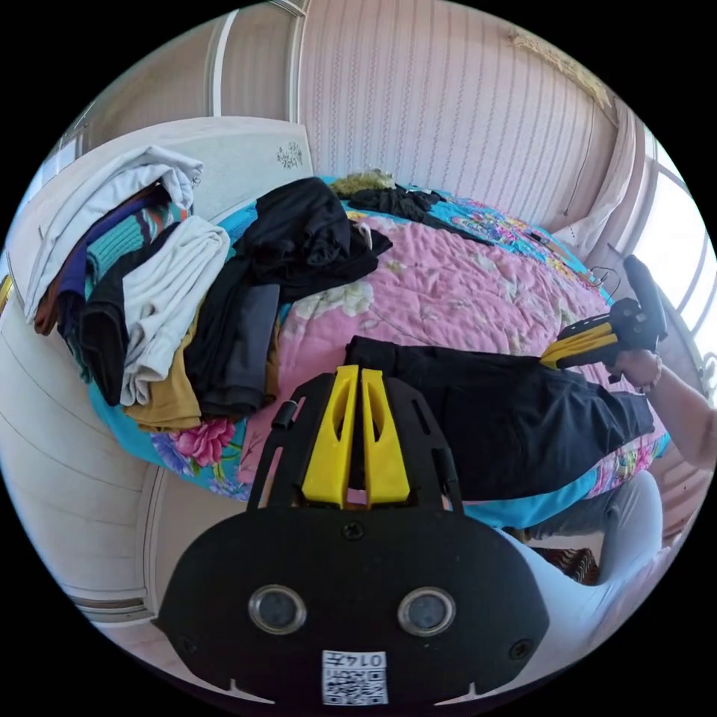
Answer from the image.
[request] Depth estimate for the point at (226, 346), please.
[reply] Roughly 11.9 in from the viewpoint.
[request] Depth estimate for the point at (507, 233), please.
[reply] Roughly 40.8 in from the viewpoint.
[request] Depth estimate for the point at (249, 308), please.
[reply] Roughly 14.1 in from the viewpoint.
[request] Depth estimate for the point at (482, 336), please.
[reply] Roughly 17.1 in from the viewpoint.
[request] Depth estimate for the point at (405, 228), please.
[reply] Roughly 29.8 in from the viewpoint.
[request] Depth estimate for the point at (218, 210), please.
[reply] Roughly 26.3 in from the viewpoint.
